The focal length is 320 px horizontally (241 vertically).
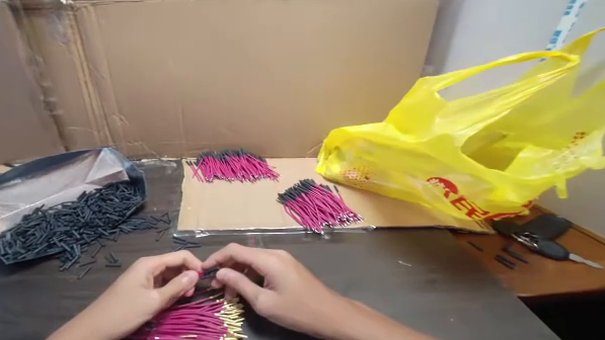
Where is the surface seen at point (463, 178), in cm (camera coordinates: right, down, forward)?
(17.7, 0.7, 43.1)

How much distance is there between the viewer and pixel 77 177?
1.534ft

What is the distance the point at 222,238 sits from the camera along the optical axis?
47.0cm

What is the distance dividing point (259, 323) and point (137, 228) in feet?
0.733

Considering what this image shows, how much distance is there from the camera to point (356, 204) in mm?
562

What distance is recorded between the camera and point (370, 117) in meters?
0.636

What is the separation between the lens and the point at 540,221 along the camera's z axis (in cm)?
58.2

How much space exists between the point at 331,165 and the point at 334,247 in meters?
0.185

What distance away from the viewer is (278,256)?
365 millimetres

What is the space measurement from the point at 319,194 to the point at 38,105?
0.516 m

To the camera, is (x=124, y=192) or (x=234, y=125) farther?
(x=234, y=125)

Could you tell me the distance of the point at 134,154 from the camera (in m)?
0.598

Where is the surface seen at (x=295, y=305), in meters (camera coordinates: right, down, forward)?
(-0.012, 0.160, 0.349)

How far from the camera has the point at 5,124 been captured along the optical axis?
476 millimetres

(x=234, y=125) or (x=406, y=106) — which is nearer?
(x=406, y=106)

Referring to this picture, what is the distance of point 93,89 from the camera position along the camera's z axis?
484 millimetres

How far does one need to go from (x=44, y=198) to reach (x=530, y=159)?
65.5cm

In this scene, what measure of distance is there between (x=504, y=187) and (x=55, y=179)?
57.1cm

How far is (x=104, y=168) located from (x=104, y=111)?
0.149 meters

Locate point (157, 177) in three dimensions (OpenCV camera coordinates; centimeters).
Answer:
(-27.1, 2.3, 58.3)
